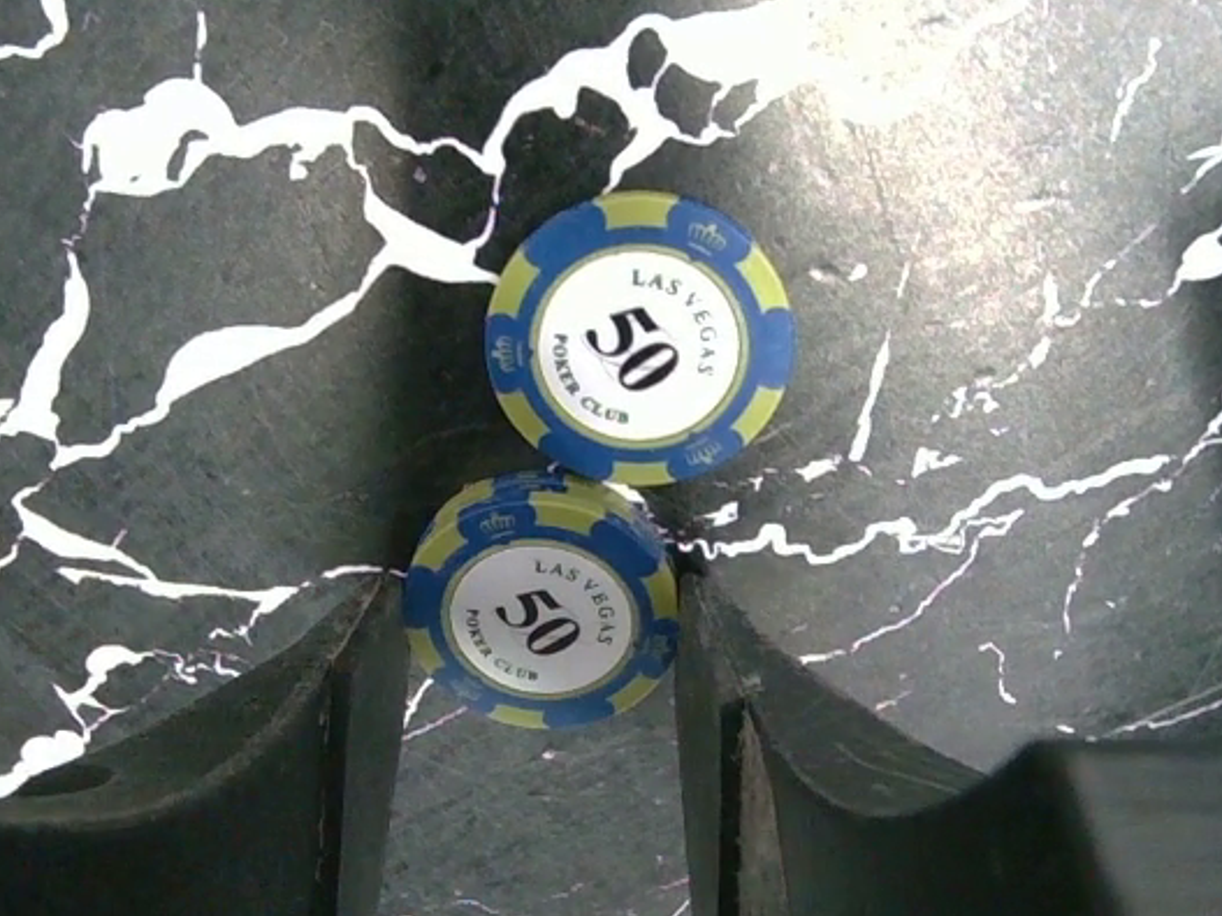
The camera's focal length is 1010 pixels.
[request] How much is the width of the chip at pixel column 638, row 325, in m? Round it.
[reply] Approximately 0.04 m
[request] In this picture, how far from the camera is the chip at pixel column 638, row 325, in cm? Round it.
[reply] Approximately 12 cm
